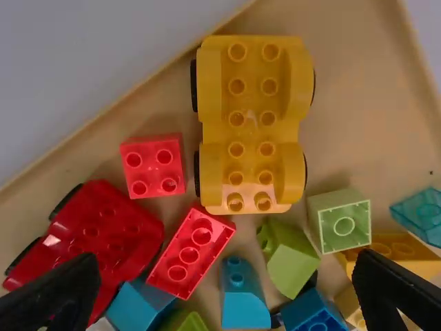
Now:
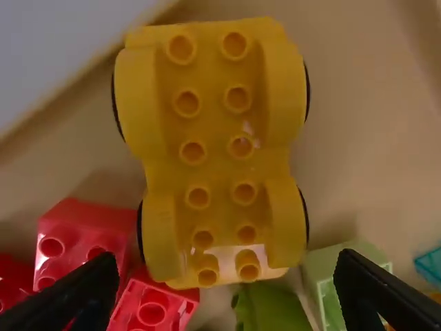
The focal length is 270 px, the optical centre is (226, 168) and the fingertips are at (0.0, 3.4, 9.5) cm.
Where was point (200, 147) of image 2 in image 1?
[242, 116]
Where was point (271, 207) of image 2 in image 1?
[283, 161]
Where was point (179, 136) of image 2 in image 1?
[229, 108]
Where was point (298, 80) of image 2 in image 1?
[309, 78]
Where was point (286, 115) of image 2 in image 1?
[300, 100]
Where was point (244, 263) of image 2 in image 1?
[262, 198]
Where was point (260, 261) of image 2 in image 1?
[271, 198]
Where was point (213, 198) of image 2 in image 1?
[246, 151]
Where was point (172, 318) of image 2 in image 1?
[215, 241]
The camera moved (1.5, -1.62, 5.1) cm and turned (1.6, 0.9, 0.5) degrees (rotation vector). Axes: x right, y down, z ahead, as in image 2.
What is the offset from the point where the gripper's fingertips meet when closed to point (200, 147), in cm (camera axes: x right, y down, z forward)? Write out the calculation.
In image 1: (242, 116)
Lens distortion: small
Corrected for the turn = (242, 116) rotated by (-1.6, -0.9, -0.5) degrees = (237, 124)
Shift in x = 237 - 200 = 37 px
Pixels from centre = 237 - 226 = 11 px
Depth = (focal length * move right - pixels from centre * move ahead) / shift = (270 * 1.5 - 11 * 5.1) / 37 = (405 - 56.1) / 37 = 348.9 / 37 = 9.4 cm
Right of the camera = (x - centre x) * depth / focal length = (200 - 226) * 9.4 / 270 = -0.9 cm
Down from the camera = (y - centre y) * depth / focal length = (147 - 168) * 9.4 / 270 = -0.7 cm
From the fingertips = (right, down, depth) - fingertips = (-0.9, -0.7, 9.4) - (0.0, 3.4, 9.5) = (-0.9, -4.1, -0.1) cm
Would the fingertips close on that exact spot? no
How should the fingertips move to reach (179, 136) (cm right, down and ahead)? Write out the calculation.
In image 1: (229, 108)
Lens distortion: small
Corrected for the turn = (229, 108) rotated by (-1.6, -0.9, -0.5) degrees = (224, 116)
Shift in x = 224 - 179 = 45 px
Pixels from centre = 224 - 226 = -2 px
Depth = (focal length * move right - pixels from centre * move ahead) / shift = (270 * 1.5 - (-2) * 5.1) / 45 = (405 - (-10.2)) / 45 = 415.2 / 45 = 9.2 cm
Right of the camera = (x - centre x) * depth / focal length = (179 - 226) * 9.2 / 270 = -1.6 cm
Down from the camera = (y - centre y) * depth / focal length = (136 - 168) * 9.2 / 270 = -1.1 cm
From the fingertips = (right, down, depth) - fingertips = (-1.6, -1.1, 9.2) - (0.0, 3.4, 9.5) = (-1.6, -4.5, -0.3) cm
Would the fingertips close on that exact spot? no
